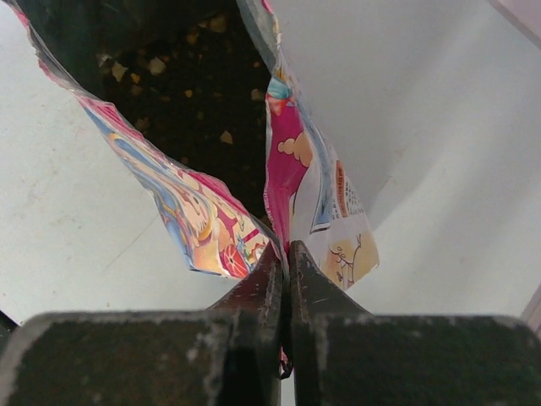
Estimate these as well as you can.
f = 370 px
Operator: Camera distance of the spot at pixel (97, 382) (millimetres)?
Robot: Approximately 31 mm.
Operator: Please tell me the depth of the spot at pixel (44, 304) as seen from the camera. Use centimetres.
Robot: I'd estimate 39.7 cm.
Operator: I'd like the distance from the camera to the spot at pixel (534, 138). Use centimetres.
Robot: It's 48.6 cm away.
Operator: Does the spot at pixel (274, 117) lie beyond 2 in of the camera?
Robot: yep
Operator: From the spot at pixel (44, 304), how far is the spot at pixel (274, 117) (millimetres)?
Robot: Best guess: 378 mm.
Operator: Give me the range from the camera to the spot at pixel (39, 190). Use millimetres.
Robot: 411 mm or so.
